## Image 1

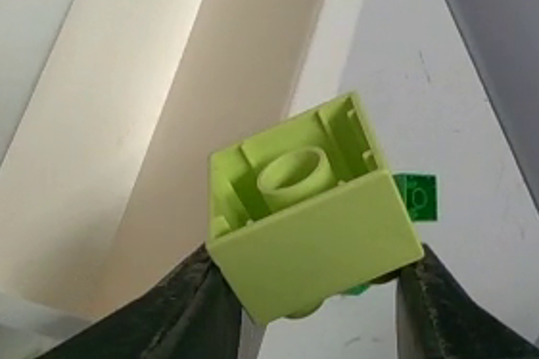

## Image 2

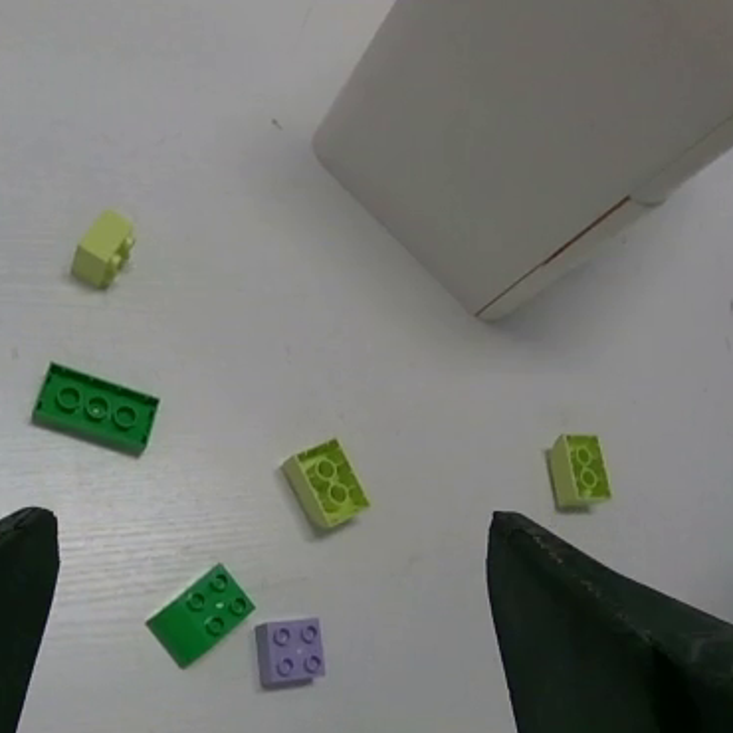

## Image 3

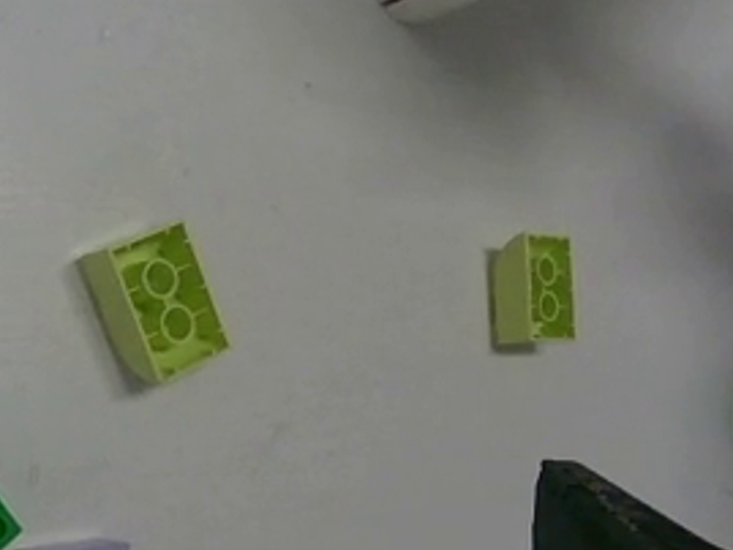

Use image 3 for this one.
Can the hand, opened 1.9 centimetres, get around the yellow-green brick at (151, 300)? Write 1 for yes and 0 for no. 0
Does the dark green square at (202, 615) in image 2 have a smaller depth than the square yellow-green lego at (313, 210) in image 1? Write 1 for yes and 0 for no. 0
